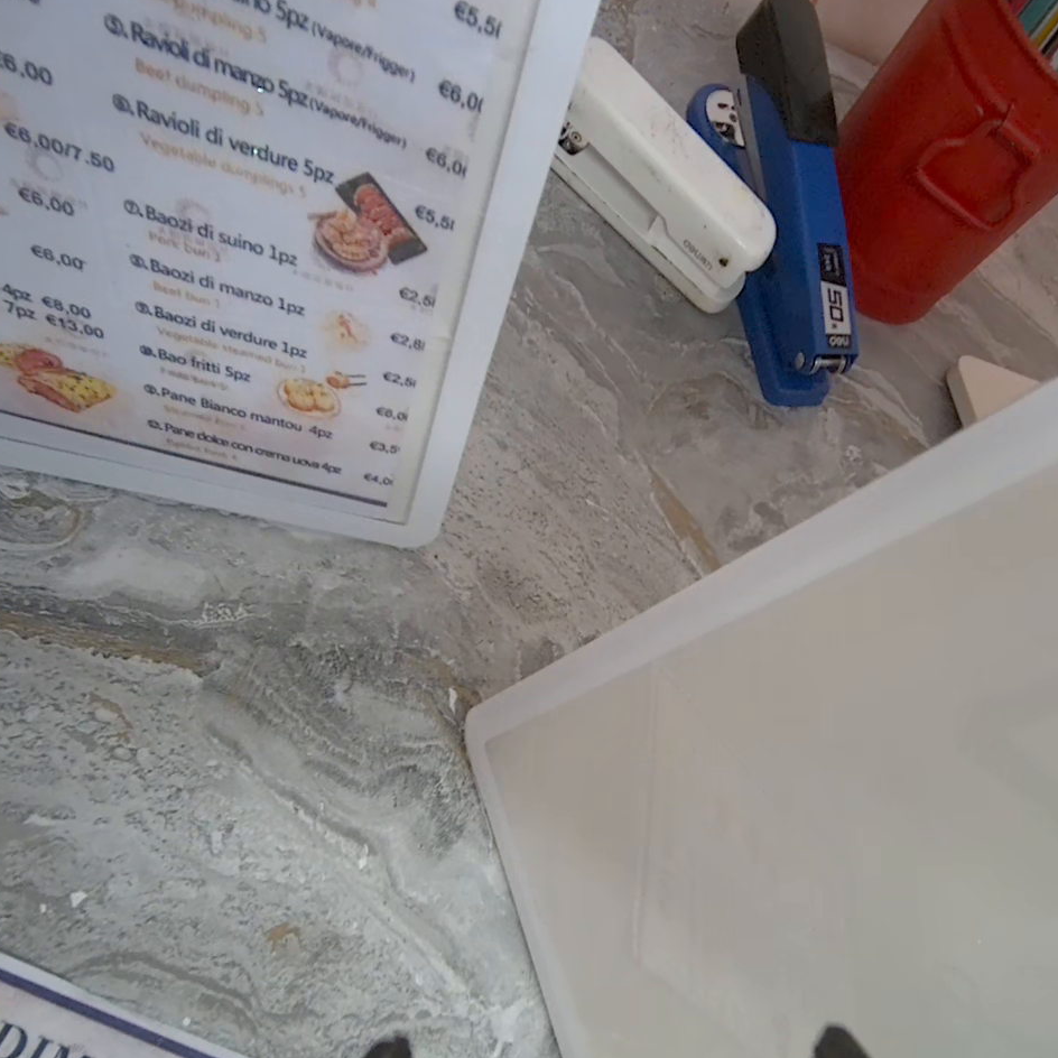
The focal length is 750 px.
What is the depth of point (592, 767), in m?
0.195
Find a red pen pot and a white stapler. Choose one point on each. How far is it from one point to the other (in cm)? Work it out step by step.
Red pen pot: at (970, 133), depth ≈ 28.1 cm
White stapler: at (641, 166), depth ≈ 29.1 cm
Gap across the image ≈ 12.2 cm
Depth gap = 29.1 - 28.1 = 1.0 cm
Straight-line distance = √(gap across the image² + depth gap²) = √(12.2² + 1.0²) = 12.2 cm
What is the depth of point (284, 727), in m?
0.225
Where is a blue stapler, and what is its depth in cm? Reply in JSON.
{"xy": [768, 129], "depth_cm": 31.0}
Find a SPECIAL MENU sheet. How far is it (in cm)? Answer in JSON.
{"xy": [110, 185], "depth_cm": 15.3}
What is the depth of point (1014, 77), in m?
0.266
